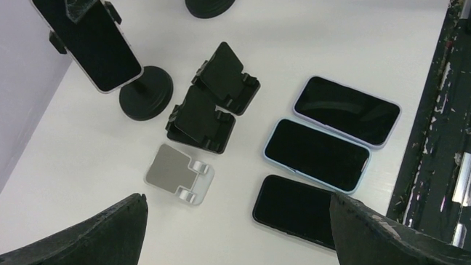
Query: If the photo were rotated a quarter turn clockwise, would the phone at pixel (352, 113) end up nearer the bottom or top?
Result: bottom
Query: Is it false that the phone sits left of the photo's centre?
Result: yes
